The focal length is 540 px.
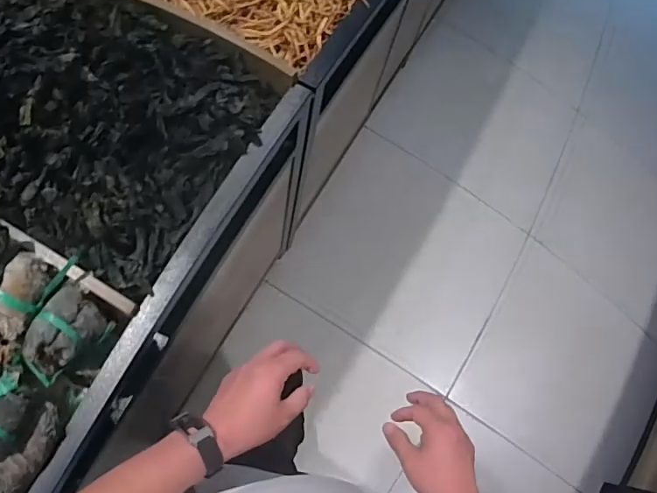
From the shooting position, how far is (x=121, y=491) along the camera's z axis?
396 mm

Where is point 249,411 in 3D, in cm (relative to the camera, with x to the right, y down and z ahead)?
(-7.4, 15.8, 49.5)

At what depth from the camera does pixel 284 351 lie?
55.9 cm

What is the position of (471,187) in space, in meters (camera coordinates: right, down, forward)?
(0.478, -0.207, 1.744)

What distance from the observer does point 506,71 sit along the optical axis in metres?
1.908

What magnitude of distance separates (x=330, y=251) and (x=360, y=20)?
2.774 feet

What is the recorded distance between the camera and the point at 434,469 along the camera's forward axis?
0.523 m

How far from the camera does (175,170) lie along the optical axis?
26.94 inches

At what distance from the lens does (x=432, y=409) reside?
585 millimetres

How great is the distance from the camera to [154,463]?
432 mm

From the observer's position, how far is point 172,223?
0.668 metres

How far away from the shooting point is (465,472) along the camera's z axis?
21.00 inches

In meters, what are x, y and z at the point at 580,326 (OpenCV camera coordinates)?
(0.874, 0.228, 1.687)
